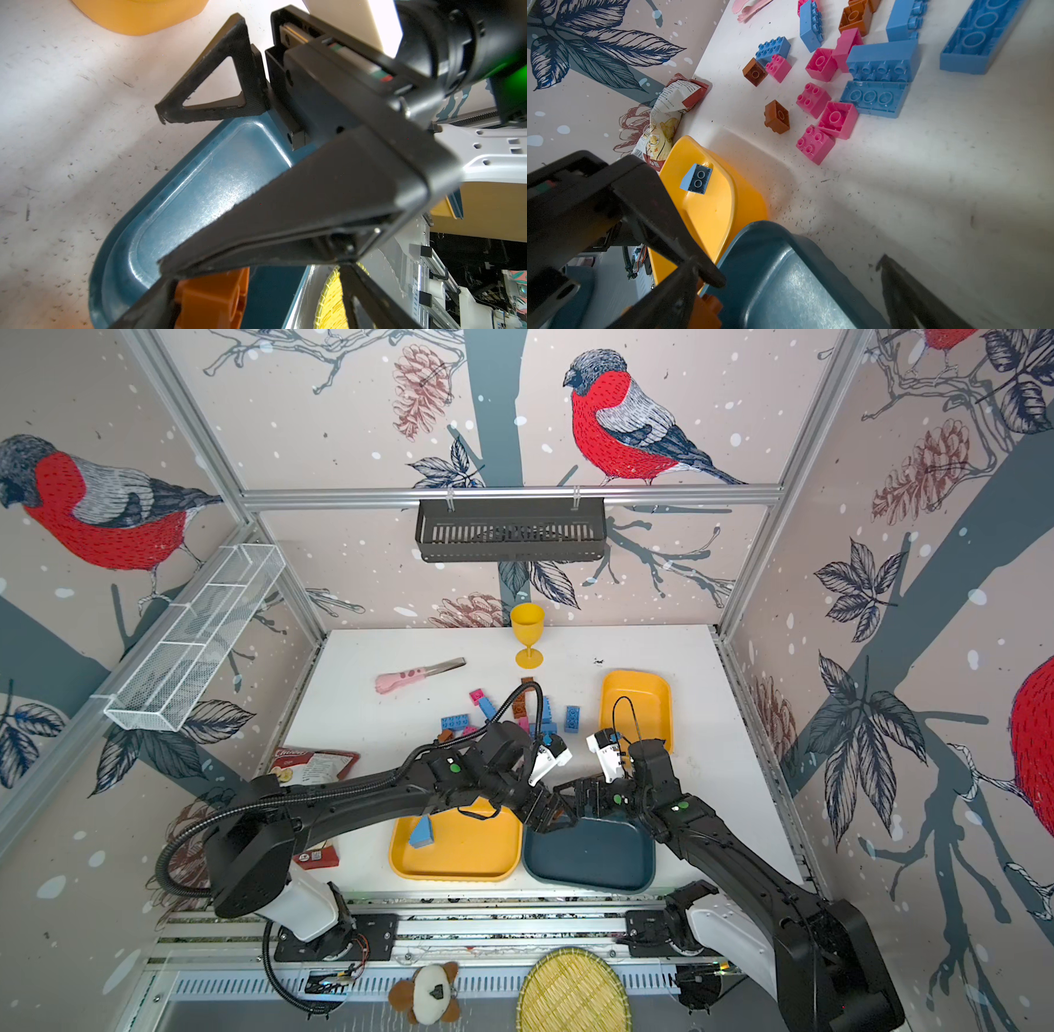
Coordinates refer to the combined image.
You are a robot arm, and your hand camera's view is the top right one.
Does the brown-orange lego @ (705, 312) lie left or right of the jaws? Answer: Left, I think.
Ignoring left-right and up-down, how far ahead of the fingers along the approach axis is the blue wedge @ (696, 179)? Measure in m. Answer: That'd be 0.229 m.
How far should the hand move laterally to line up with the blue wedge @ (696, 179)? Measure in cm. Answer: 16.7 cm left to line up with the blue wedge @ (696, 179).
